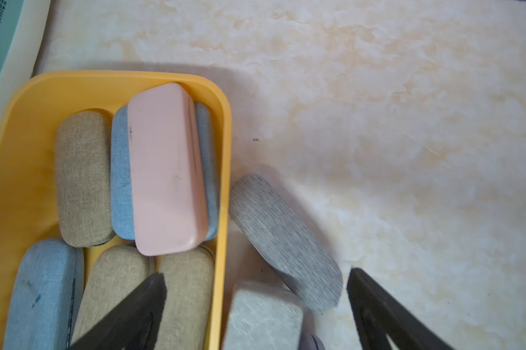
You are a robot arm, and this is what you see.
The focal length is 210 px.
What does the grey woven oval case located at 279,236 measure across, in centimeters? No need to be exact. 6 cm
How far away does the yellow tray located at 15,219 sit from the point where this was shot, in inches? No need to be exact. 9 in
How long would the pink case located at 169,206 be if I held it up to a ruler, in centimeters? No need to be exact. 17 cm
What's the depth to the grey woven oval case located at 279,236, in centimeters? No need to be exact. 23 cm
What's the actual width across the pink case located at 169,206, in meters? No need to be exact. 0.07 m
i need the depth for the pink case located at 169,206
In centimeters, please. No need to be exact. 20 cm
